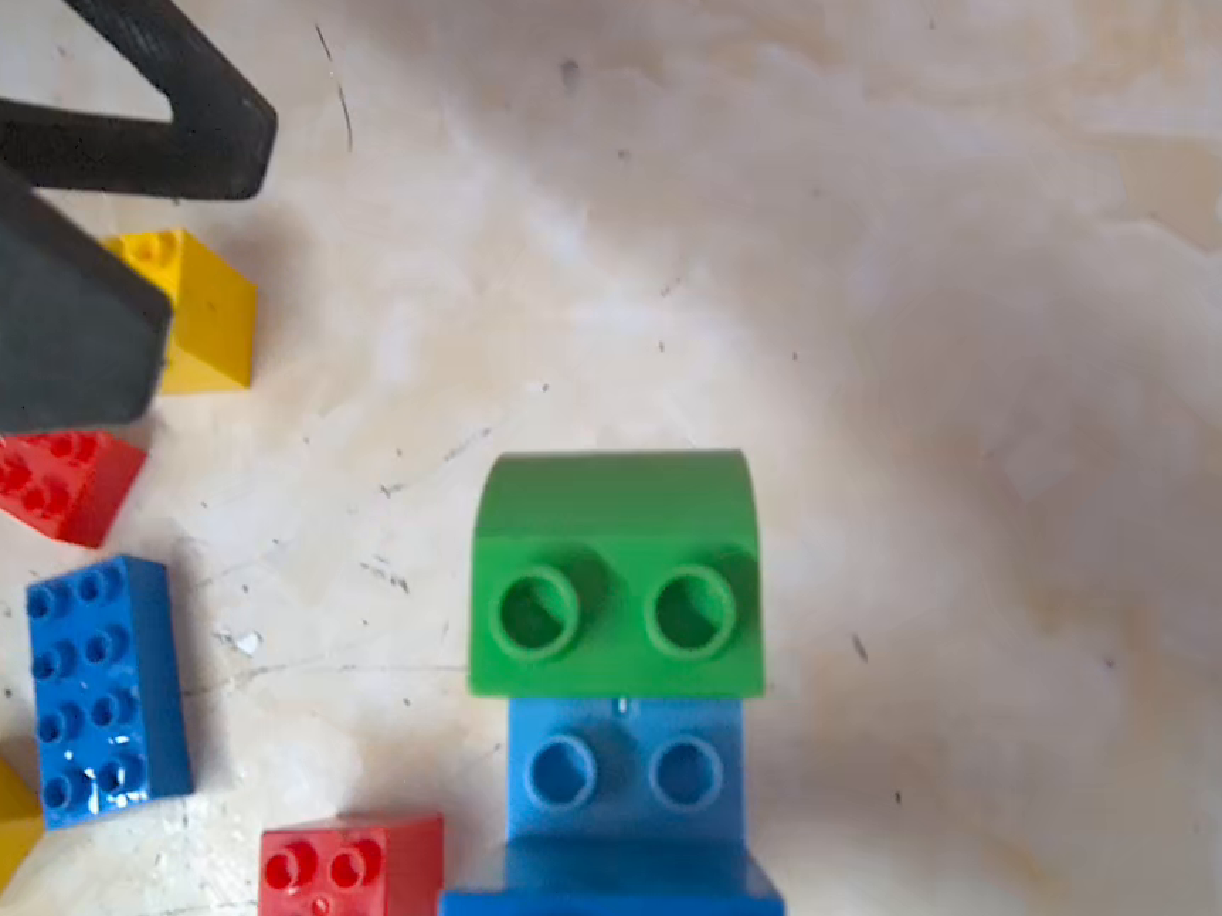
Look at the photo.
<question>If the small red brick at pixel column 350, row 874 were moved halfway toward the green end brick at pixel column 615, row 555, would it then be left of the green end brick at pixel column 615, row 555 in the camera's view? Format: JSON</question>
<answer>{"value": "yes"}</answer>
<question>Would a robot be mistaken if it reported that the small red brick at pixel column 350, row 874 appears left of the green end brick at pixel column 615, row 555 in the camera image? Format: JSON</question>
<answer>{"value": "no"}</answer>
<question>After the wrist spins the camera 180 degrees about its viewing axis, where does the blue brick at pixel column 95, row 614 appear, left or right? Format: JSON</question>
<answer>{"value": "right"}</answer>
<question>If I tell someone to run a cable straight from the camera to one object, which needs less cable, the green end brick at pixel column 615, row 555 or the small red brick at pixel column 350, row 874? Format: JSON</question>
<answer>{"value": "the green end brick"}</answer>
<question>Taking the top-left corner as the origin, which would have the maximum y pixel coordinate, the blue brick at pixel column 95, row 614 or the small red brick at pixel column 350, row 874? Format: JSON</question>
<answer>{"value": "the small red brick"}</answer>
